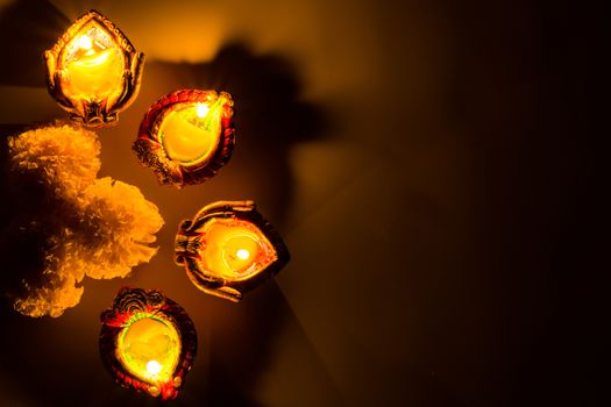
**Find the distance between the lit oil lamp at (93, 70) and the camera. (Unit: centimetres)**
Approx. 54.3 centimetres

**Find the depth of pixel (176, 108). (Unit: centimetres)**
Approx. 54.5 centimetres

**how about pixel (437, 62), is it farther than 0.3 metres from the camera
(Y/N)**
Y

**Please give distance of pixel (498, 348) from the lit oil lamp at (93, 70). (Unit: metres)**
Approx. 0.351 metres

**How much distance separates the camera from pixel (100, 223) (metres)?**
Approx. 0.519 metres

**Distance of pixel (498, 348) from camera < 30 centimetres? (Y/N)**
N

